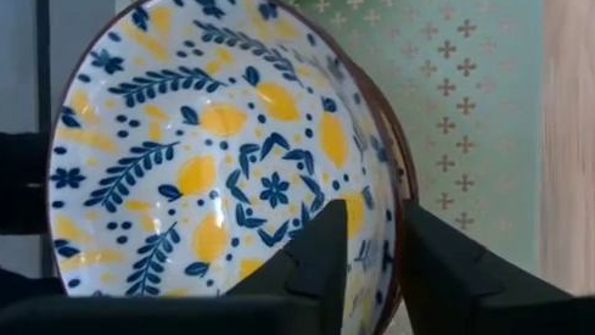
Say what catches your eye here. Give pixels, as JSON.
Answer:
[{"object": "floral bowl", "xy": [213, 160]}]

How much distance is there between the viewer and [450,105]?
0.28m

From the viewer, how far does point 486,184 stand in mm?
276

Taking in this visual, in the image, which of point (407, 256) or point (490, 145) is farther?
point (490, 145)

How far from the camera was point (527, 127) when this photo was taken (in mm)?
263

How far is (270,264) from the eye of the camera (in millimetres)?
70

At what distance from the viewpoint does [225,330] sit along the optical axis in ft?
0.12

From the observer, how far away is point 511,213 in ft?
0.89

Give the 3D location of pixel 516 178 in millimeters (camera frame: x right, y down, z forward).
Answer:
(157, 8, 268)

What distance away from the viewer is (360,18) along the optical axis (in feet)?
1.01

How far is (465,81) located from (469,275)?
249 mm

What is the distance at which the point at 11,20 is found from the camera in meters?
1.55

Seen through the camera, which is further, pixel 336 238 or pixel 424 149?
pixel 424 149

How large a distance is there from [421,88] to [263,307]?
0.928ft

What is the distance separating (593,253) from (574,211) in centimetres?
3.1

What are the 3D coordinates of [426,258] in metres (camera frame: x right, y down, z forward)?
(0.026, 0.018, 0.077)

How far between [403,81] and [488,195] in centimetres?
10.7
